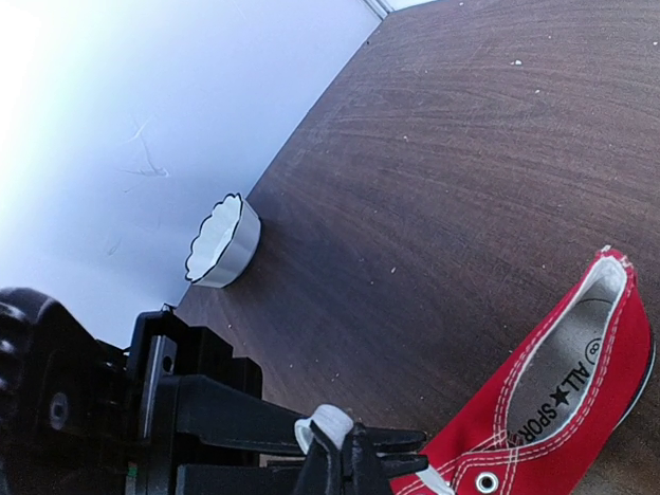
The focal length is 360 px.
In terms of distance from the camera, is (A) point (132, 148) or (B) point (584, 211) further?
(A) point (132, 148)

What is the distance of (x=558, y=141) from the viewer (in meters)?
0.220

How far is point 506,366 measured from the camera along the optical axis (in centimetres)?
13.5

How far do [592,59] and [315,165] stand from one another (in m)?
0.346

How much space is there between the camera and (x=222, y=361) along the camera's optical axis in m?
0.146

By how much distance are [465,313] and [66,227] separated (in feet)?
2.046

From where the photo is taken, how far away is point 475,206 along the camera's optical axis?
0.826ft

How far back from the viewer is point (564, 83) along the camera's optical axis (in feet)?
0.771

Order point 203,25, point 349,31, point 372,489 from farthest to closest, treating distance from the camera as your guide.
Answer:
point 349,31 → point 203,25 → point 372,489

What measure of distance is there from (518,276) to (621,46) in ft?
0.758

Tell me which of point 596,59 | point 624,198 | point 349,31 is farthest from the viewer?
point 349,31

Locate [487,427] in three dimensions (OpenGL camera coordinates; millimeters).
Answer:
(65, -75, -127)

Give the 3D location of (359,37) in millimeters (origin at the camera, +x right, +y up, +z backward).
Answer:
(56, 411, -620)

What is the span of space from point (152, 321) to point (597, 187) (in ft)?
0.837

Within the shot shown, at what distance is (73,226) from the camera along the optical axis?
515mm

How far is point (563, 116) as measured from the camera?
22.4cm

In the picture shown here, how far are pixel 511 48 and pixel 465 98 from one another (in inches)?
3.28

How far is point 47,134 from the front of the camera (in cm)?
44.2

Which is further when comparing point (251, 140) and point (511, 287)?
point (251, 140)

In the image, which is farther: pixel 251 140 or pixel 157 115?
pixel 251 140

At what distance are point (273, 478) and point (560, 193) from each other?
9.05 inches

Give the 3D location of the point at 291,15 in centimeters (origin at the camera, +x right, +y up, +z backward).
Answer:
(-7.1, 41.6, -55.0)

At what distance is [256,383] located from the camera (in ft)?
0.520
